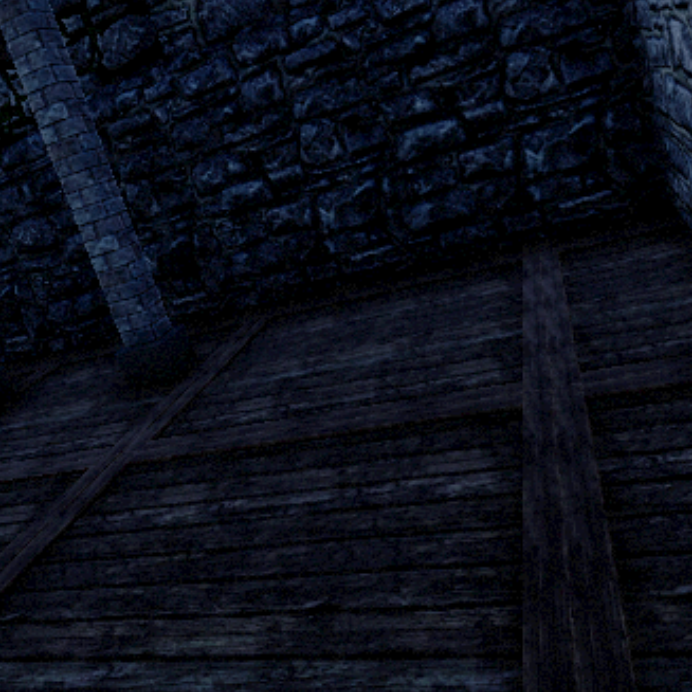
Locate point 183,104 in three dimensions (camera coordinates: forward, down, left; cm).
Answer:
(749, -279, 190)

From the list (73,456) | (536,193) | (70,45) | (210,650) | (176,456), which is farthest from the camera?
(70,45)

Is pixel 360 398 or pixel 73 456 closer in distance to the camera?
pixel 360 398

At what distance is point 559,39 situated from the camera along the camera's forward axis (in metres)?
6.41

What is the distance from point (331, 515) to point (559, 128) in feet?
15.9

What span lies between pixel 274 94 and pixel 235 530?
17.3 feet

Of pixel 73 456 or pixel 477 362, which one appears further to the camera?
pixel 73 456

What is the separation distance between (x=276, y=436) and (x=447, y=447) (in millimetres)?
1181

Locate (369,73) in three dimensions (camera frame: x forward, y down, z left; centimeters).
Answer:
(693, -286, -22)

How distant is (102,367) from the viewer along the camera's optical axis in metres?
7.63

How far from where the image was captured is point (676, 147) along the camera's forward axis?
573cm

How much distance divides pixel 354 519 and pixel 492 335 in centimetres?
219

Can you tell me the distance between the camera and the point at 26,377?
8.31m

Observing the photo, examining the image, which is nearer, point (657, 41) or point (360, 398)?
point (360, 398)

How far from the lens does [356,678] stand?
2.39 metres

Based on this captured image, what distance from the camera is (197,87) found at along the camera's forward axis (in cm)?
741

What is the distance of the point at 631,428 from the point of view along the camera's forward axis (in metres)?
3.36

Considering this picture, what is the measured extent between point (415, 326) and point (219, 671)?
140 inches

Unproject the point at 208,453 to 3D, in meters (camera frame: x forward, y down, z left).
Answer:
(4.45, 0.70, 0.92)

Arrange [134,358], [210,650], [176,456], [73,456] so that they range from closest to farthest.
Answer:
[210,650] < [176,456] < [73,456] < [134,358]

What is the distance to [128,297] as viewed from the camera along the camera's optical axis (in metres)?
6.14

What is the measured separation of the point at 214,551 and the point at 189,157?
5.49m

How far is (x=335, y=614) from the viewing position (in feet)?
8.89
